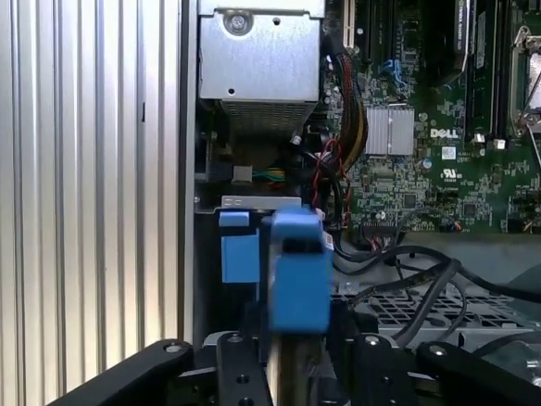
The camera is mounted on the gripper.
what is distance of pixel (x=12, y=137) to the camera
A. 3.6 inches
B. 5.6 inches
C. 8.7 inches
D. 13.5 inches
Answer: D. 13.5 inches
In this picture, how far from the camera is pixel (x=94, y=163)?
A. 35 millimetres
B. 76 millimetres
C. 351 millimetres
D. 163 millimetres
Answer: C. 351 millimetres
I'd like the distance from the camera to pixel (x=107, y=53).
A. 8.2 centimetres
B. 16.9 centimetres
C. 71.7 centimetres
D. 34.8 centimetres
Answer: D. 34.8 centimetres
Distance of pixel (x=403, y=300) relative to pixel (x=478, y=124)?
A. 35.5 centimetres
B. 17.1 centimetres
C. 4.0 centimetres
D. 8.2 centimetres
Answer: B. 17.1 centimetres
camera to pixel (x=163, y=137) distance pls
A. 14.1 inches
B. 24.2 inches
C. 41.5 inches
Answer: A. 14.1 inches
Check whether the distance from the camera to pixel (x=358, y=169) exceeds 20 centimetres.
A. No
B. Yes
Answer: B. Yes
